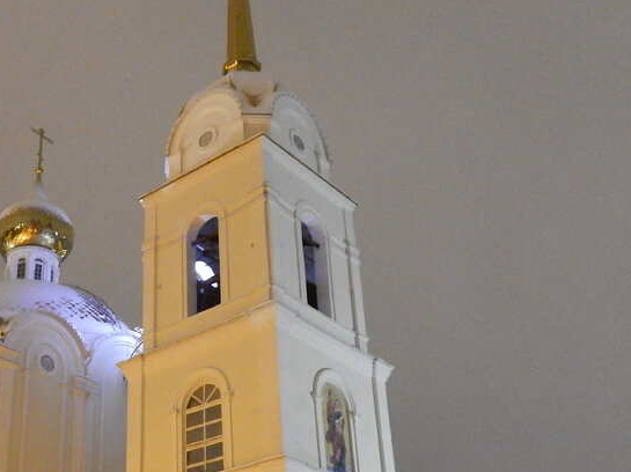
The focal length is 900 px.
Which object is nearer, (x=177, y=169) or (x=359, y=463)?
(x=359, y=463)

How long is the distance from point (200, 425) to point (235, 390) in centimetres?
99

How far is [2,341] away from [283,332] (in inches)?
273

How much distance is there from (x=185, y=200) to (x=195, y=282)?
1865 mm

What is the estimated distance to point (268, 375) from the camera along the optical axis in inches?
609

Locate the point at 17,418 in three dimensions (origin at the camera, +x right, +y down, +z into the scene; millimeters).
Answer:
(-6379, 3895, 18355)

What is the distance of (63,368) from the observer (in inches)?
788

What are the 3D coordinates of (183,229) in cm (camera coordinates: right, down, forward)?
(-279, -13, 1885)

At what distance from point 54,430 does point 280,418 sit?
270 inches

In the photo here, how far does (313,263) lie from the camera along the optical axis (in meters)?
19.0

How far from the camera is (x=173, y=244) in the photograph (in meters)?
18.8

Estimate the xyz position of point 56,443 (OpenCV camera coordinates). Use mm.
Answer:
(-5748, 4604, 19045)

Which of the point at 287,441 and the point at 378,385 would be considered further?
the point at 378,385

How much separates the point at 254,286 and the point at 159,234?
3.43m

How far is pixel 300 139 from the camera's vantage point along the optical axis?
2008cm

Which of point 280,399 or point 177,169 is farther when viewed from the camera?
point 177,169

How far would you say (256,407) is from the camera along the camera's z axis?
15391 mm

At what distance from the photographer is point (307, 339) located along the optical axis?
54.2 ft

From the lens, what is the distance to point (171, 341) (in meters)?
17.4

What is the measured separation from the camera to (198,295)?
18.8 metres

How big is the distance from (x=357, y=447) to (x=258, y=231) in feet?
14.7
